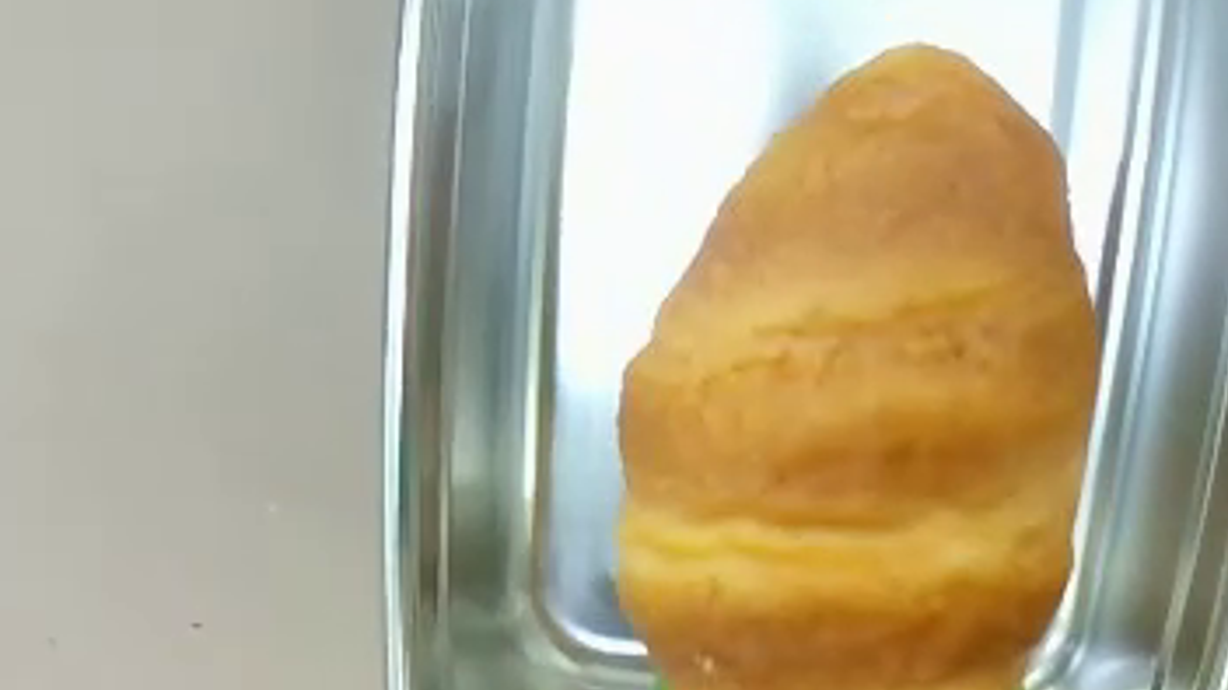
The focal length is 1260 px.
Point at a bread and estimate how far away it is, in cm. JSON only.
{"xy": [855, 411], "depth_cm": 10.1}
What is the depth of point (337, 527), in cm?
23.1
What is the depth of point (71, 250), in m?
0.218
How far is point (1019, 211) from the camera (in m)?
0.106
